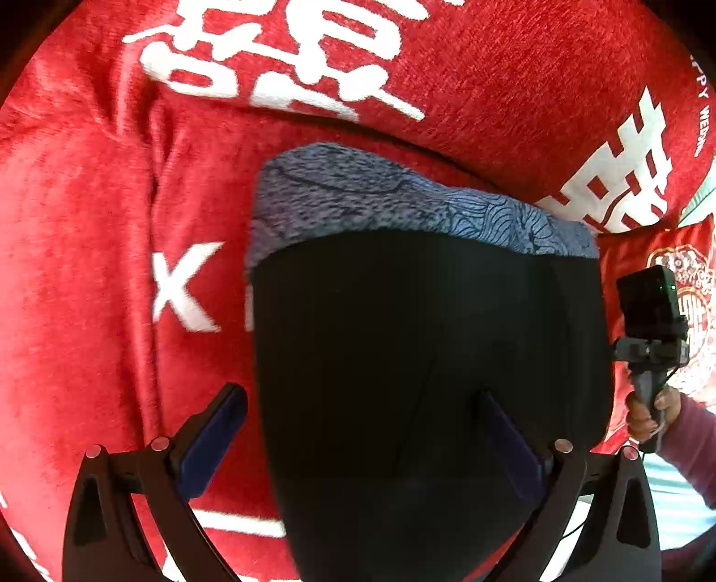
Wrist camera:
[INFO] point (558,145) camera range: 0.17 m
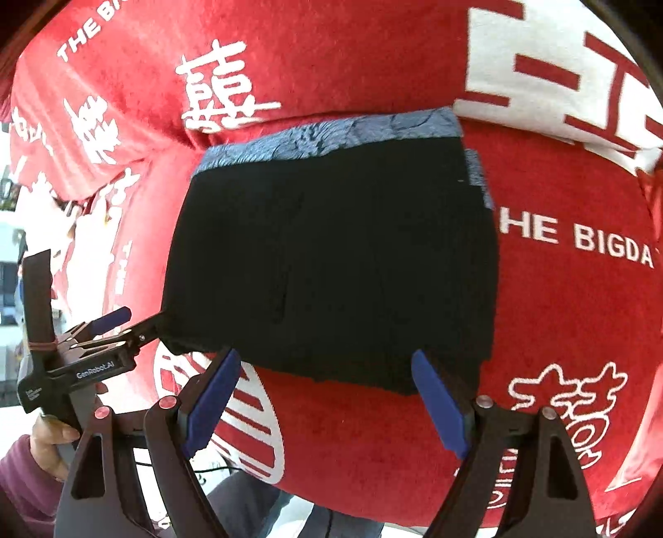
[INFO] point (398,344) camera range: 0.14 m
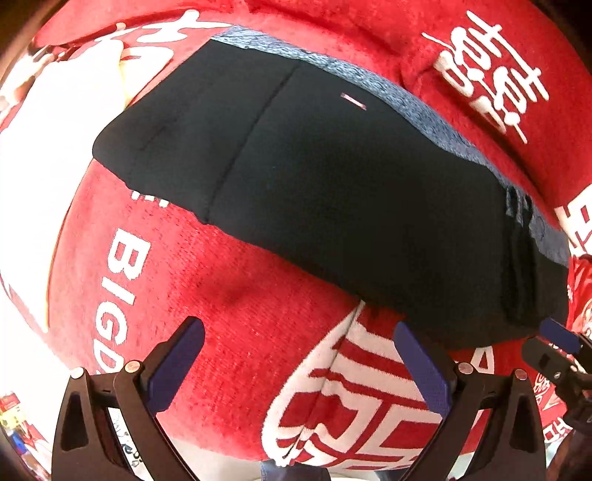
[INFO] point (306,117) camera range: 0.17 m
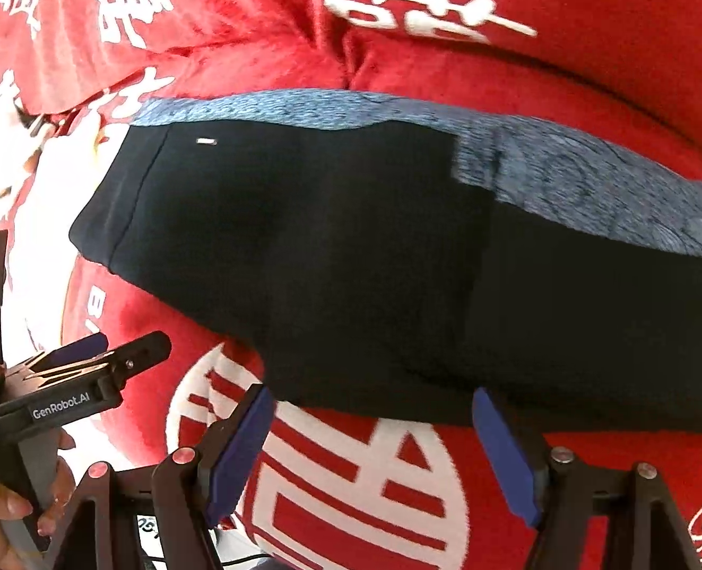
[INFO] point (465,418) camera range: 0.16 m
